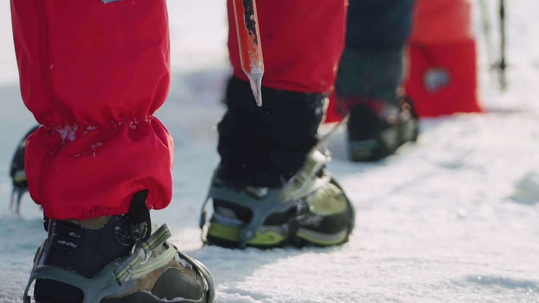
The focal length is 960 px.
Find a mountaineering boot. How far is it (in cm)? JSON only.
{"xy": [116, 264], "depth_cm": 137.6}
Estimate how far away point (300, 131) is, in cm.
175.0
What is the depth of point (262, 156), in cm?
174.5
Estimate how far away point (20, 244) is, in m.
1.746
